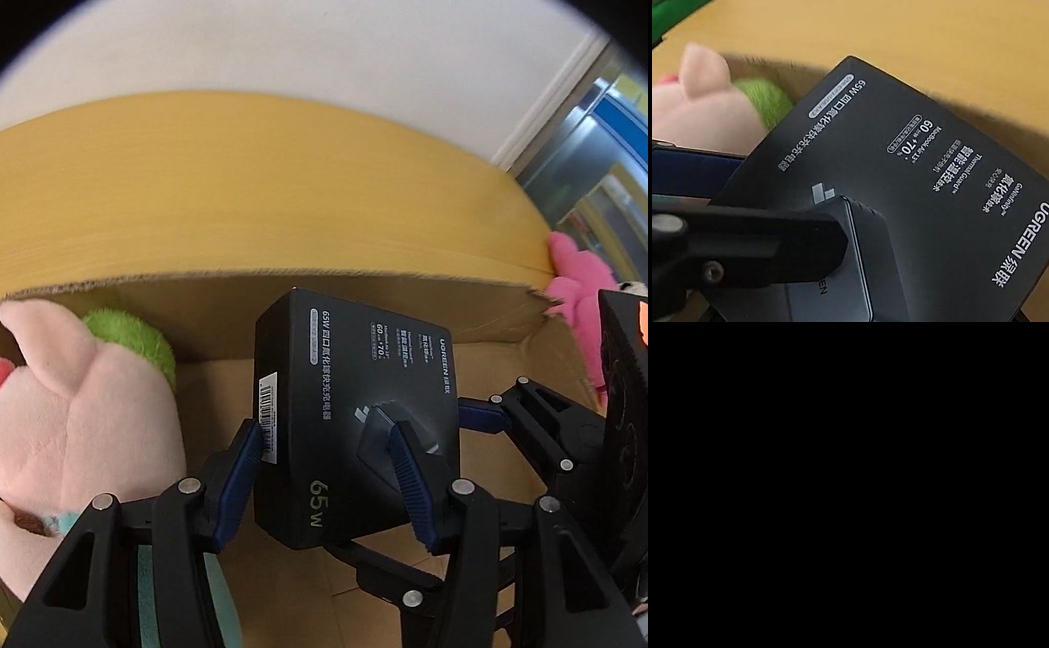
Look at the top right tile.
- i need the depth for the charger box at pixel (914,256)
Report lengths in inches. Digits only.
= 4.0
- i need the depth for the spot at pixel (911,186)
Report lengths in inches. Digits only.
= 4.5
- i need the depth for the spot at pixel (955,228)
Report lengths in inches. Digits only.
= 4.1
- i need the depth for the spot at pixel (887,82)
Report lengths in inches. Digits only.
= 5.3
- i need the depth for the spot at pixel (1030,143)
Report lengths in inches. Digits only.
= 4.8
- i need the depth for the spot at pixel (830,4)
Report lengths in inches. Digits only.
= 17.0
